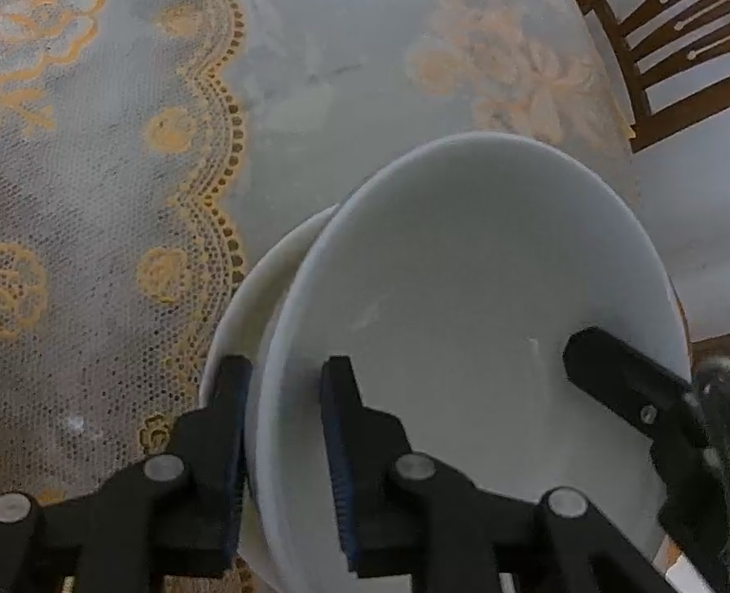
Along the viewing direction, how far away is the spot at pixel (335, 414) in inches? Use a full sentence.
The distance from the camera to the spot at pixel (335, 414) is 3.6 in.
So how far away from us is the spot at pixel (538, 272) in this picture in inches? Use a full sentence.
Measured from the camera, the spot at pixel (538, 272) is 5.6 in away.
Pick the farther one: the spot at pixel (627, 459) or the spot at pixel (389, 105). Use a full sentence.
Between the spot at pixel (627, 459) and the spot at pixel (389, 105), the one lying at greater depth is the spot at pixel (389, 105).
What's the as-the-crow-flies distance from the spot at pixel (538, 272) to the spot at pixel (467, 283) in inches? Use a full sentence.
The segment joining the spot at pixel (538, 272) and the spot at pixel (467, 283) has a length of 0.9 in.
From where this photo was taken, how far away is the spot at pixel (463, 384) in inches? Use a full sentence.
The camera is separated from the spot at pixel (463, 384) by 5.7 in.
What depth would a depth sensor at the camera report for the spot at pixel (78, 463) in inches? Use a full sentence.
The spot at pixel (78, 463) lies at roughly 5.7 in from the camera.
what depth is the spot at pixel (467, 283) at
Use inches. Use a full sentence.
The spot at pixel (467, 283) has a depth from the camera of 5.4 in.
